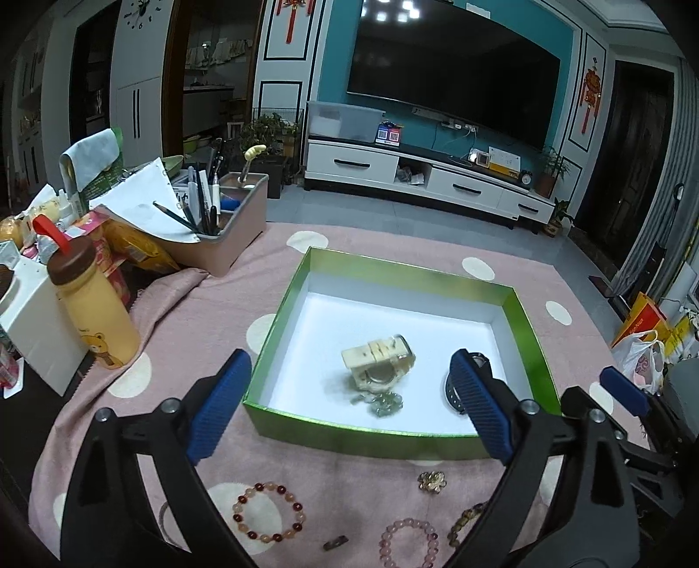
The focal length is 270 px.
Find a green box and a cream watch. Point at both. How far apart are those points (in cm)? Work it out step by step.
Green box: at (306, 431), depth ≈ 16.9 cm
Cream watch: at (380, 361), depth ≈ 22.3 cm
Difference in the image plane ≈ 6.9 cm
Depth difference = 22.3 − 16.9 = 5.4 cm
Straight-line distance = √(difference in the image plane² + depth difference²) = √(6.9² + 5.4²) = 8.8 cm
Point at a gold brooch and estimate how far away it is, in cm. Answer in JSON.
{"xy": [431, 481], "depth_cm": 17.3}
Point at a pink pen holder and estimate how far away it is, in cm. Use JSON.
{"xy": [227, 227], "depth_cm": 33.5}
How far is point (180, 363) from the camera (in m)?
0.24
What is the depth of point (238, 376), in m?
0.09
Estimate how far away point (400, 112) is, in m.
1.69
